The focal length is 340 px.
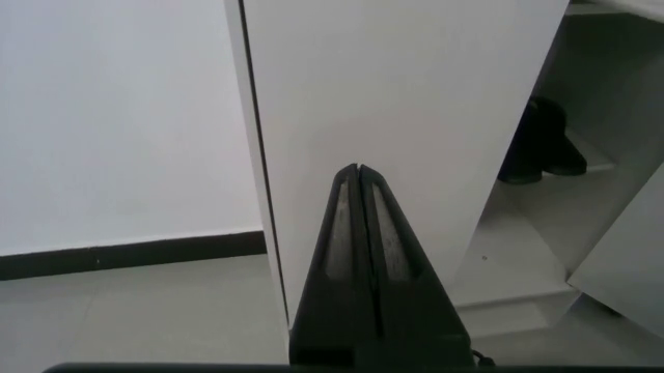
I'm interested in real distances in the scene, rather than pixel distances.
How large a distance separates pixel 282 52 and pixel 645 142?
509mm

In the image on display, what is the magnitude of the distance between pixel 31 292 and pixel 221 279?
1.323 feet

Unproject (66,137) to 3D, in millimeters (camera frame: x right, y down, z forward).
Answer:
(-447, -90, 571)

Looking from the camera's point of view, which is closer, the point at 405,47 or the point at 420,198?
the point at 405,47

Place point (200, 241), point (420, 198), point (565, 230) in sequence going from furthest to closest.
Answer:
point (200, 241) > point (565, 230) > point (420, 198)

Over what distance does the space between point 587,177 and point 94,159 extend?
33.17 inches

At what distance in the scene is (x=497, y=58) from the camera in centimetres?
27.6

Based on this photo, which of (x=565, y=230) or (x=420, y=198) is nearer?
(x=420, y=198)

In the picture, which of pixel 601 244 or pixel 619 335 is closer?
pixel 601 244

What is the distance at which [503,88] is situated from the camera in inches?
11.66

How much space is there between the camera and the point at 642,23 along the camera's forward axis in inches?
17.61

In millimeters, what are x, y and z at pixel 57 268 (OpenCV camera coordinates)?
(-601, 172, 741)

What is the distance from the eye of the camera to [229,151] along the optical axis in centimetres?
63.0

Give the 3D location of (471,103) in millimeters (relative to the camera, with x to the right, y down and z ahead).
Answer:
(124, -77, 300)

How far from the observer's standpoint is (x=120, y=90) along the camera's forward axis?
53.5 cm

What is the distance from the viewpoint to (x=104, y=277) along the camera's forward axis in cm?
75.4

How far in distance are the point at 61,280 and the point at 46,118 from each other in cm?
39.8

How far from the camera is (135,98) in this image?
54.5cm

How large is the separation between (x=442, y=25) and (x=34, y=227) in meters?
0.826

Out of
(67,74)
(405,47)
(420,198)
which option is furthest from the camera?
(67,74)

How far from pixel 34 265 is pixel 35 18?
536 millimetres

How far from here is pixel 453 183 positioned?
361 mm

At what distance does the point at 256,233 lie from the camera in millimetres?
756
